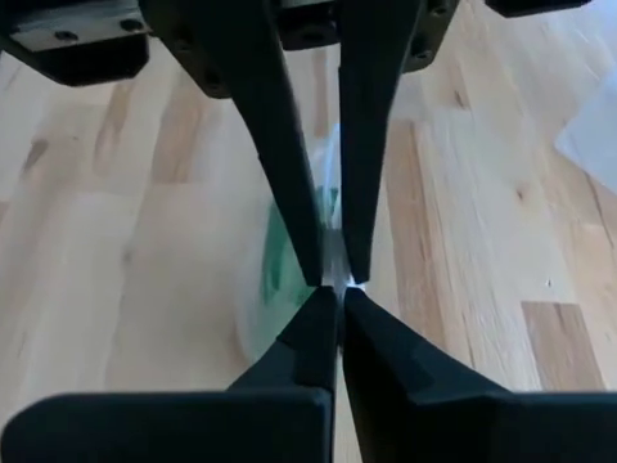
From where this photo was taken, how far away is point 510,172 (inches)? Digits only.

13.5

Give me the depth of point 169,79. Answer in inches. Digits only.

13.5

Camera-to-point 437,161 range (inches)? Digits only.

13.3

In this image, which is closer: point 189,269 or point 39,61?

point 39,61

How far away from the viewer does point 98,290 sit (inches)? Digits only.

9.9

